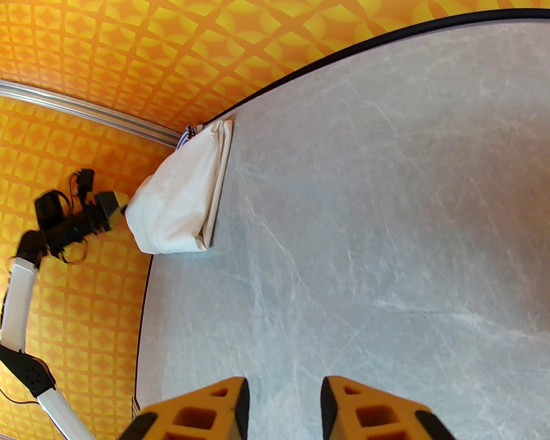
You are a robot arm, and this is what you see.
measured fingertip distance to the white cloth at pixel <180, 206> (cm)	38.3
